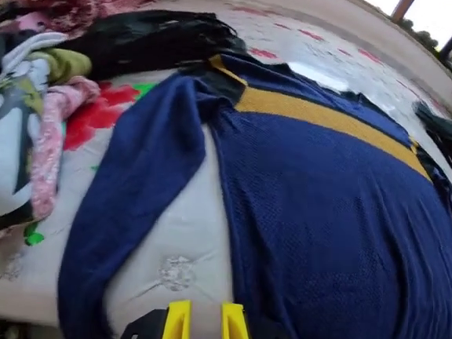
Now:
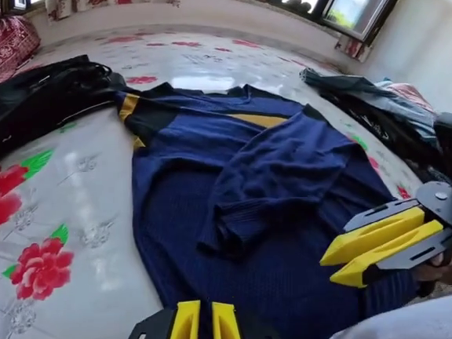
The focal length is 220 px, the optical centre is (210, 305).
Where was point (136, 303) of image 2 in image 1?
[206, 229]
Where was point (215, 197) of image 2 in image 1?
[305, 174]
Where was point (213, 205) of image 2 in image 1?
[301, 180]
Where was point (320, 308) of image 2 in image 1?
[363, 308]
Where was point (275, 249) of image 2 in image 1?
[342, 239]
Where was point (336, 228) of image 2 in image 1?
[400, 248]
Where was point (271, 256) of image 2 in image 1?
[337, 243]
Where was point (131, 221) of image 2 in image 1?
[224, 165]
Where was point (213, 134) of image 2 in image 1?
[318, 123]
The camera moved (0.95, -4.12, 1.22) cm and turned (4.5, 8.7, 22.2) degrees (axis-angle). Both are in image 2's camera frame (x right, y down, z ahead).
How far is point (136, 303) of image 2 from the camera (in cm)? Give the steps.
Match in image 1: (206, 229)
Lens distortion: small
Corrected for the turn = (206, 229) rotated by (-4.5, -8.7, -22.2) degrees = (148, 259)
Parallax in y = 259 − 303 = -44 px
Pixels from centre = 259 − 305 = -46 px
Depth = (focal length × move down − pixels from centre × move ahead) / parallax = (220 × (-4.12) − (-46) × 1.22) / (-44) = (-906.4 − (-56.12)) / (-44) = -850.28 / (-44) = 19.3 cm
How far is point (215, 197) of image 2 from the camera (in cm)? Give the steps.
Match in image 1: (305, 174)
Lens distortion: too large to triangulate
Estimated depth ≈ 24.4 cm
